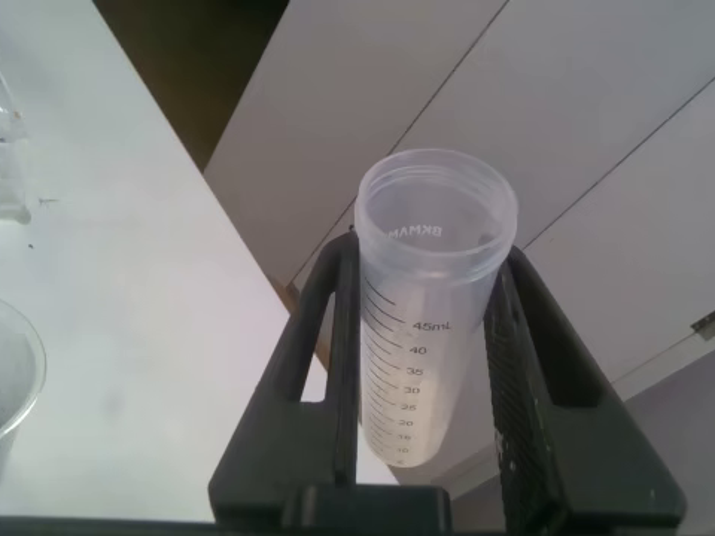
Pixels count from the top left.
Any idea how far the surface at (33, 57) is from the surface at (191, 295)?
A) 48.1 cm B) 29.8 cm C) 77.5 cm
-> B) 29.8 cm
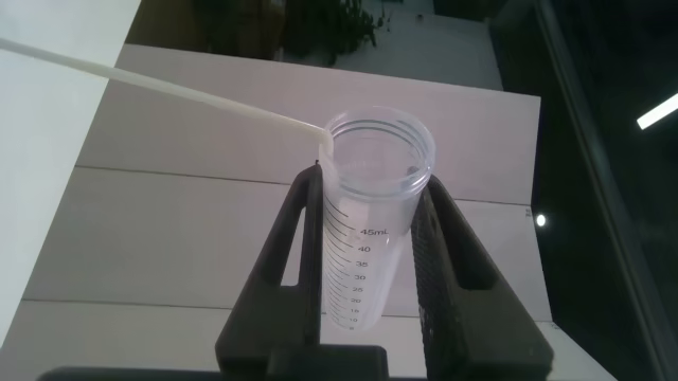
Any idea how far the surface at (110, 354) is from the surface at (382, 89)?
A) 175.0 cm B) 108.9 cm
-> B) 108.9 cm
